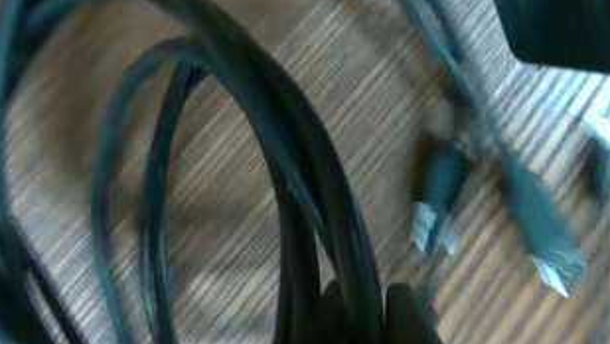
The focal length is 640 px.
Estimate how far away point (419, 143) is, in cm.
19.8
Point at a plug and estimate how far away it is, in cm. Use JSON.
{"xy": [526, 194], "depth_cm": 20.9}
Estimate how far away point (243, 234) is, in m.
0.180
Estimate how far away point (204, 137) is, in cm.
17.6
